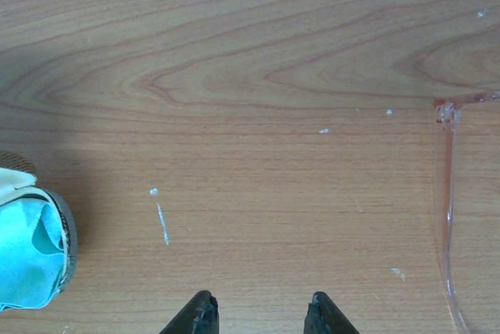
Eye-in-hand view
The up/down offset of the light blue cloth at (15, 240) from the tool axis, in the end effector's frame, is 0.035m down.
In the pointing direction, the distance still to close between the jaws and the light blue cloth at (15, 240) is 0.074m.
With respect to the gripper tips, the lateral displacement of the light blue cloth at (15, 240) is 0.126m left.
